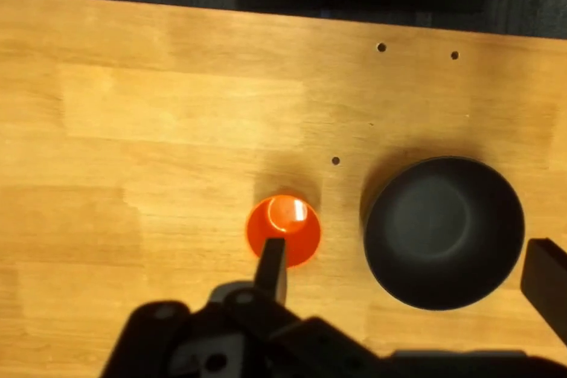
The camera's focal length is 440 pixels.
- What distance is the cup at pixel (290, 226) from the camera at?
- approximately 52.9 cm
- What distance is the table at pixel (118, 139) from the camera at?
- approximately 50.2 cm
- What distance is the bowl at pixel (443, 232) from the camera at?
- approximately 52.7 cm
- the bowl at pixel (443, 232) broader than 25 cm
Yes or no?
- no
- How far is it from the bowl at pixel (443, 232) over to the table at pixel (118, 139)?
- approximately 39.0 cm
